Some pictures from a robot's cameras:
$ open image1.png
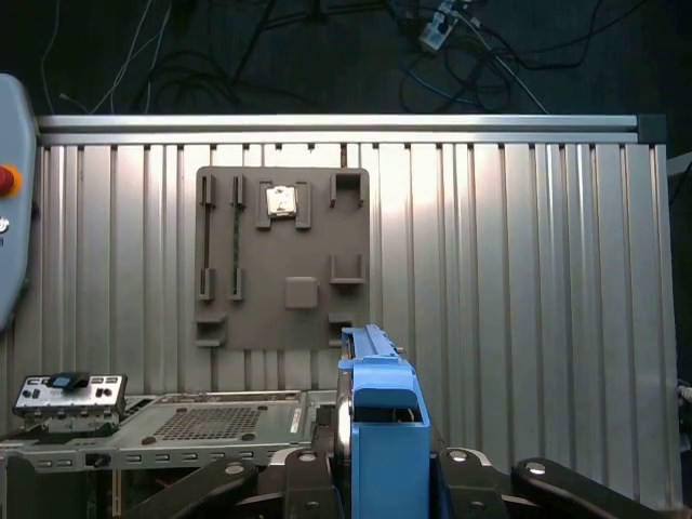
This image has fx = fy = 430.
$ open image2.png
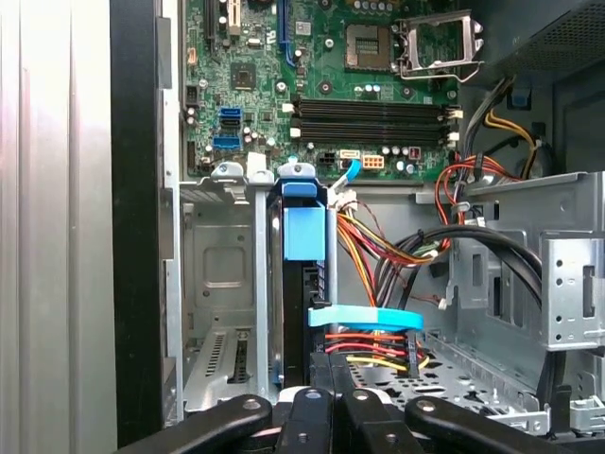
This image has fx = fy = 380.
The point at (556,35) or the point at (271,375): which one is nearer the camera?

the point at (271,375)

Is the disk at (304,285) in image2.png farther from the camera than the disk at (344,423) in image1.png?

yes

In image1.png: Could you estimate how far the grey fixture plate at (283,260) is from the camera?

51.0 centimeters

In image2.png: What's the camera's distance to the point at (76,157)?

32.5 centimeters

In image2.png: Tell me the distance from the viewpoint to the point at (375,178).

34.8 centimeters

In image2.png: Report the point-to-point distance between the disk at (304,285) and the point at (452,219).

20.3 centimeters

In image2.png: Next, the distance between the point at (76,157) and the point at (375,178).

26.8 centimeters

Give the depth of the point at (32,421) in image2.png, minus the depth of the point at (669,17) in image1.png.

-112.2 centimeters

